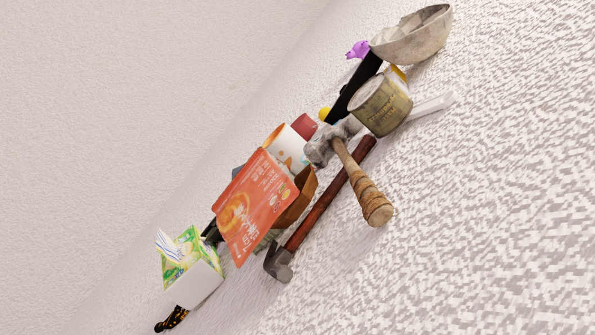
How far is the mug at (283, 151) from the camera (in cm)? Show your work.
Edge pixels: (271, 133), (308, 164)
True span ≈ 11.1 cm
Span in pixels = √((308 - 271)² + (164 - 133)²) = 48 px
Focal length ≈ 520 px
Depth = focal length · true span / span in pixels = 520 · 11.1 / 48 = 120.2 cm
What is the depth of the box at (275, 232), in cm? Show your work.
Edge pixels: (291, 173), (256, 255)
True span ≈ 18.6 cm
Span in pixels = √((291 - 256)² + (255 - 173)²) = 89 px
Depth = focal length · true span / span in pixels = 520 · 18.6 / 89 = 108.7 cm
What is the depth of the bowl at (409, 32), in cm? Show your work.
Edge pixels: (374, 54), (451, 7)
True span ≈ 18.2 cm
Span in pixels = √((451 - 374)² + (54 - 7)²) = 90 px
Depth = focal length · true span / span in pixels = 520 · 18.2 / 90 = 105.2 cm
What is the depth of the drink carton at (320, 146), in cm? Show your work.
Edge pixels: (338, 124), (314, 167)
True span ≈ 10.5 cm
Span in pixels = √((338 - 314)² + (167 - 124)²) = 49 px
Depth = focal length · true span / span in pixels = 520 · 10.5 / 49 = 111.4 cm
